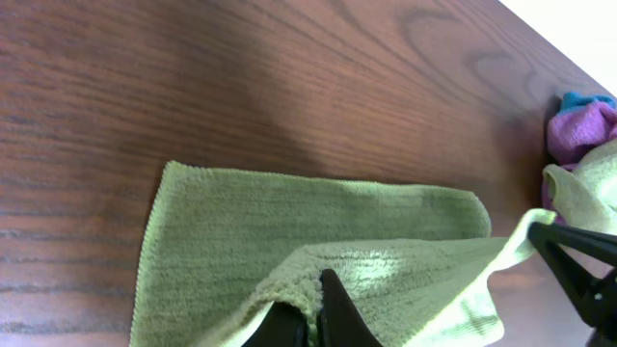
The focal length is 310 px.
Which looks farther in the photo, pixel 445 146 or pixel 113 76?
pixel 445 146

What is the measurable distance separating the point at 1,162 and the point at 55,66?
4.6cm

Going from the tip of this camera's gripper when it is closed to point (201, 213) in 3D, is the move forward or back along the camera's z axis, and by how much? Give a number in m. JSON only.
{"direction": "forward", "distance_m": 0.073}

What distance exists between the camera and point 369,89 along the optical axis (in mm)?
247

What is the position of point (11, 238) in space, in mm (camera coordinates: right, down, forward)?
(-122, 26, 126)

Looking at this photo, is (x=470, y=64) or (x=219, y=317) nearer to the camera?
(x=219, y=317)

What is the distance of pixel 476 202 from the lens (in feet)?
1.01

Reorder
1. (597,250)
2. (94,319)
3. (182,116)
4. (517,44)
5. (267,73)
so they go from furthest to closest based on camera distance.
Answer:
(517,44) → (597,250) → (267,73) → (182,116) → (94,319)

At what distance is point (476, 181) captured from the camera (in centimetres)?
32.4

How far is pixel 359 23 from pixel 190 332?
240mm

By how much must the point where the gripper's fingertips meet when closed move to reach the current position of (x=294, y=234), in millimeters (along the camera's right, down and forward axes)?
(-10, 5, 104)

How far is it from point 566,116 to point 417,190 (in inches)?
12.10

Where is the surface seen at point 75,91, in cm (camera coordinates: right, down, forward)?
(-10.7, -3.8, 14.1)

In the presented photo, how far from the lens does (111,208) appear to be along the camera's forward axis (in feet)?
0.48

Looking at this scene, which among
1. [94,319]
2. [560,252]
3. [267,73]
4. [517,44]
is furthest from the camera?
[517,44]

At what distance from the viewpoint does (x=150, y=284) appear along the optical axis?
0.15 meters

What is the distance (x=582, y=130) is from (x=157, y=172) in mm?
488

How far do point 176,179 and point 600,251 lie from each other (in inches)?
11.51

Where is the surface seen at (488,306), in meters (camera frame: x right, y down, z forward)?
(0.171, 0.128, 0.300)

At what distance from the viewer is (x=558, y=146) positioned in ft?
1.35

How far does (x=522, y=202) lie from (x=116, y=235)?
16.56 inches

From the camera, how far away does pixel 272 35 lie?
201mm

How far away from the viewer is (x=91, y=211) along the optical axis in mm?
141

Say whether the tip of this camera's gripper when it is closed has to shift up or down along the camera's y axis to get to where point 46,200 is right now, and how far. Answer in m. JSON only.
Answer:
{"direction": "up", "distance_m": 0.022}

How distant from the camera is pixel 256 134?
190 mm

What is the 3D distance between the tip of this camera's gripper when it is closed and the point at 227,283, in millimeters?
95

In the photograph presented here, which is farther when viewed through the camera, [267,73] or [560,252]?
[560,252]
